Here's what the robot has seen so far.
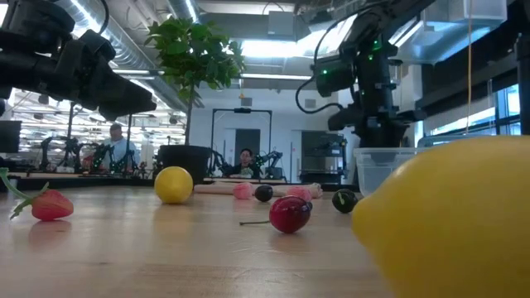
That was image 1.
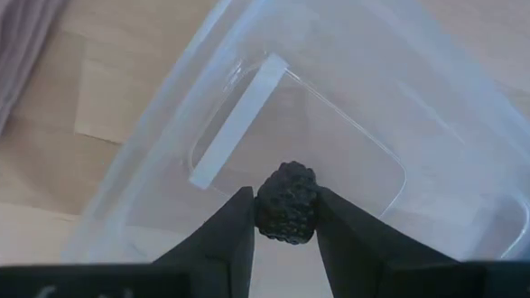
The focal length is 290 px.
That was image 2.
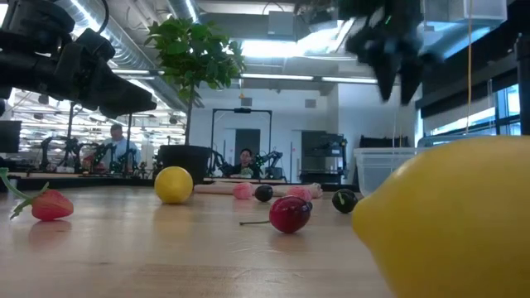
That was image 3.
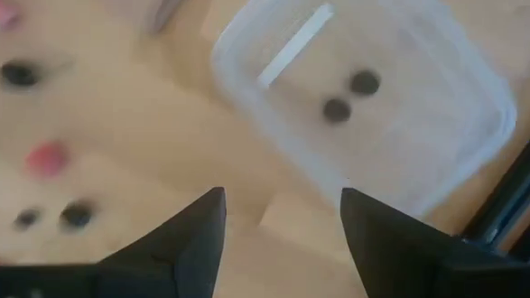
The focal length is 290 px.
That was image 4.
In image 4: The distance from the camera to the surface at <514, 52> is 248 mm.
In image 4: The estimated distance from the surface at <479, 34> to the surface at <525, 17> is 37 mm.
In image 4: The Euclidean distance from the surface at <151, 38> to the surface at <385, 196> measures 255 mm.
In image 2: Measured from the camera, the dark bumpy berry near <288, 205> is 93 mm away.
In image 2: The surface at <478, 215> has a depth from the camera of 202 mm.
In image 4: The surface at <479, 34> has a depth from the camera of 245 mm.
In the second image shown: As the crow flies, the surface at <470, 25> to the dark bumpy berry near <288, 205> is 150 mm.
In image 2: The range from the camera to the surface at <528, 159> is 193 mm.
